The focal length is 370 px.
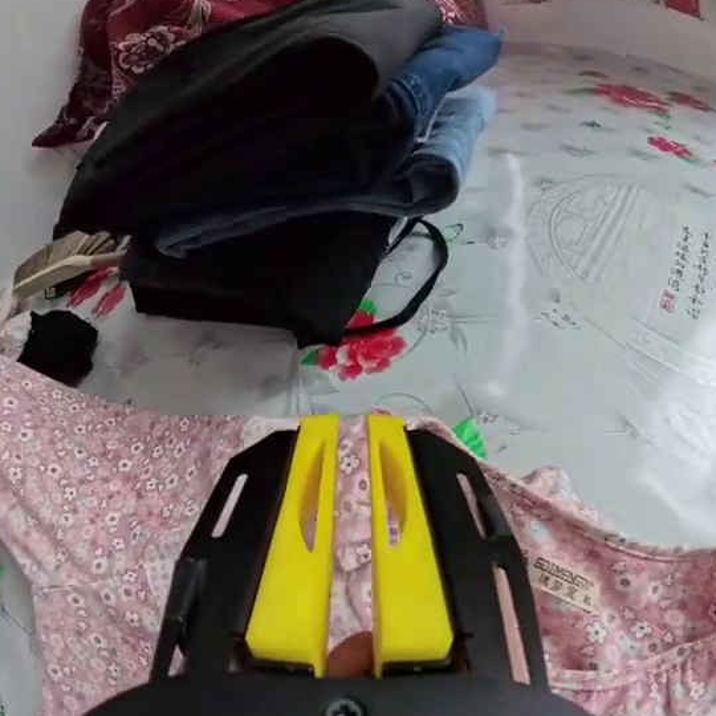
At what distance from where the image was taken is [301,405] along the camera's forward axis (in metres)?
0.292

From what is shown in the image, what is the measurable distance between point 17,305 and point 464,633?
1.045 m

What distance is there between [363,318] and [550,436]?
0.601 ft

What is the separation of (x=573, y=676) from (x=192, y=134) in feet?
1.251

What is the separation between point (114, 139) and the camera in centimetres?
24.2

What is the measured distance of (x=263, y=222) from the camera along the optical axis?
0.954 feet

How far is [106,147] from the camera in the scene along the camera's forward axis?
0.245m

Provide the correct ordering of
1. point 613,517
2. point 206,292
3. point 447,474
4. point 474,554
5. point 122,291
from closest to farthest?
point 474,554
point 447,474
point 613,517
point 206,292
point 122,291

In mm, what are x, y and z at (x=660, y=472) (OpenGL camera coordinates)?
(197, -63, -189)

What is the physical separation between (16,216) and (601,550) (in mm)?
1310

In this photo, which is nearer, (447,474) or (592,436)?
(447,474)

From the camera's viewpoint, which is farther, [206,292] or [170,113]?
[206,292]

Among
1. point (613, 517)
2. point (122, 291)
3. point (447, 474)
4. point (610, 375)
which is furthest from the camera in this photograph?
point (122, 291)

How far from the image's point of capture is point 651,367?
23.7 cm

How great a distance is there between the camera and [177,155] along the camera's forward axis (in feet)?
0.749

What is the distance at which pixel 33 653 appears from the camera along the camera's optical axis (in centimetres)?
19.0

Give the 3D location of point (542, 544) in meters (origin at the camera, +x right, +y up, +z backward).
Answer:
(0.100, -0.093, -0.167)

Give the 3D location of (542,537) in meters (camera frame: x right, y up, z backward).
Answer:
(0.100, -0.090, -0.169)

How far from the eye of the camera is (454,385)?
0.269m

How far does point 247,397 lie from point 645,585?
12.40 inches

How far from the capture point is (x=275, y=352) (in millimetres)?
338

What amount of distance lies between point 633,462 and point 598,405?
0.046 meters

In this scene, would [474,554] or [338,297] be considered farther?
[338,297]
